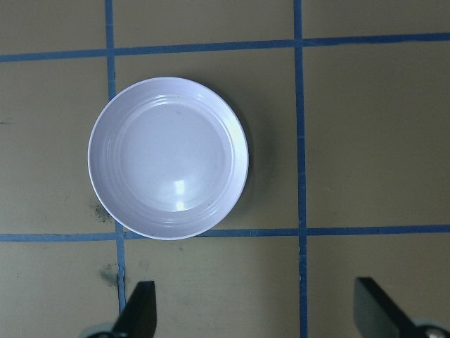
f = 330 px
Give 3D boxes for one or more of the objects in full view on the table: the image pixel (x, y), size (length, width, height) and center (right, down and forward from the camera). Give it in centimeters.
1. white plate: [168, 157], [19.4, 19.2, 2.7], [-7.0, -1.2, 41.3] cm

